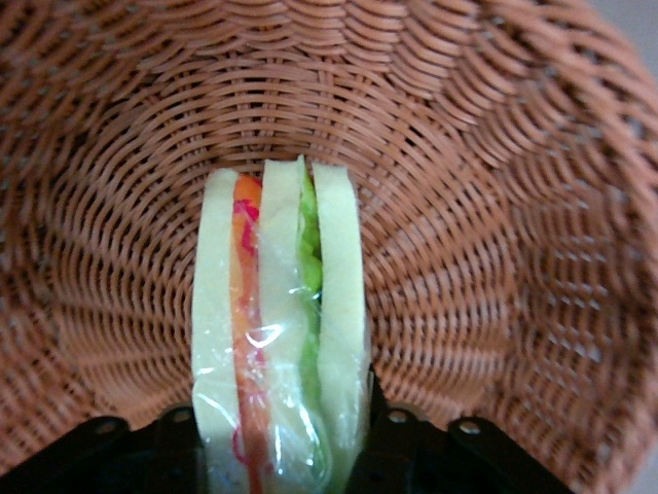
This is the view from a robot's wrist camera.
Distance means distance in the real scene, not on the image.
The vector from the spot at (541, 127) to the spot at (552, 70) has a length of 2.0 centimetres.
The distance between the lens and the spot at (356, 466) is 8.8 centimetres.
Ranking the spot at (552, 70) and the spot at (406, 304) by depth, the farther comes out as the spot at (406, 304).
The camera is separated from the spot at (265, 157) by 15.9 centimetres.
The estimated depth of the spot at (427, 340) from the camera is 18.1 centimetres.
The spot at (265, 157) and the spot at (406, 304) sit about 8.7 centimetres from each other.
